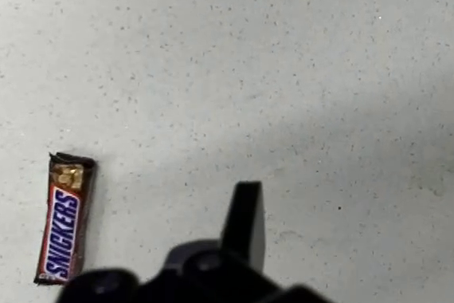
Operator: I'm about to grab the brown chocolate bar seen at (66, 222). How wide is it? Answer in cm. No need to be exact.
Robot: About 3 centimeters.
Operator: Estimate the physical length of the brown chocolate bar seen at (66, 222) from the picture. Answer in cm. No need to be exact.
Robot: About 11 centimeters.
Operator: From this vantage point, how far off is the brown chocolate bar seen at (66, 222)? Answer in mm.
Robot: About 474 millimeters.
